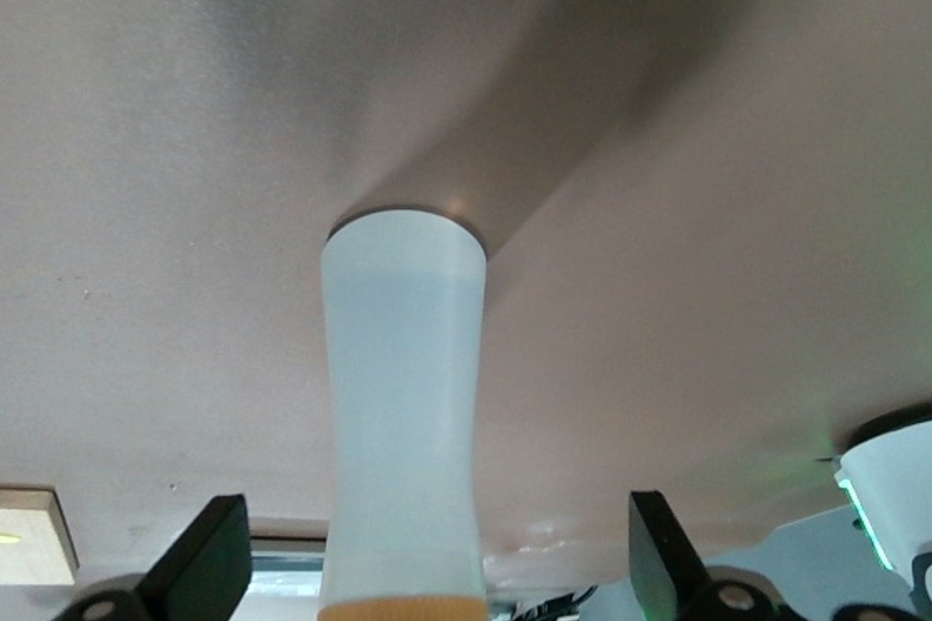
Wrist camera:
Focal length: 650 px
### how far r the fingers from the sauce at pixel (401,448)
About 2.2 in.

